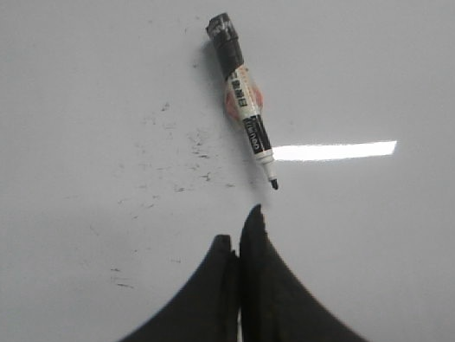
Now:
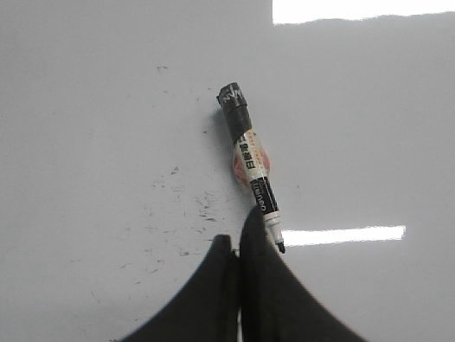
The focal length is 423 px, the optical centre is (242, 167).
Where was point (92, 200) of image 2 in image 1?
[83, 138]
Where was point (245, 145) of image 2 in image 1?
[237, 82]
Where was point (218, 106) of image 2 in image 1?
[208, 39]
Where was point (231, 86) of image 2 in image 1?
[221, 17]
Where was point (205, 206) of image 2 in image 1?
[198, 143]
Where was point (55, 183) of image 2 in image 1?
[44, 121]
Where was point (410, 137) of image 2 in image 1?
[405, 69]
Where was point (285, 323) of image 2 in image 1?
on the gripper
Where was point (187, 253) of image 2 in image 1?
[182, 189]
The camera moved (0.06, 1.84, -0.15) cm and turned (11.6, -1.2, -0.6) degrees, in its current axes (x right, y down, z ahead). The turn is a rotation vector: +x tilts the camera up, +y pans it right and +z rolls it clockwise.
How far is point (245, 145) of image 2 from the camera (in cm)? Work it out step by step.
Match in image 1: (237, 82)
Lens distortion: small
Without the rotation = (237, 82) rotated by (-11.6, 1.2, 0.6) degrees = (246, 169)
Shift in y = 169 - 145 = 24 px
Pixels from centre = 169 - 167 = 2 px
Depth = (focal length · move down - pixels from centre · move ahead) / shift = (423 · 1.84 - 2 · (-0.15)) / 24 = (778.32 - (-0.3)) / 24 = 778.62 / 24 = 32.4 cm
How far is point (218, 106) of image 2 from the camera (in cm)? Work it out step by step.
Match in image 1: (208, 39)
Lens distortion: small
Without the rotation = (208, 39) rotated by (-11.6, 1.2, 0.6) degrees = (219, 128)
Shift in y = 128 - 106 = 22 px
Pixels from centre = 128 - 167 = -39 px
Depth = (focal length · move down - pixels from centre · move ahead) / shift = (423 · 1.84 - (-39) · (-0.15)) / 22 = (778.32 - 5.85) / 22 = 772.47 / 22 = 35.1 cm
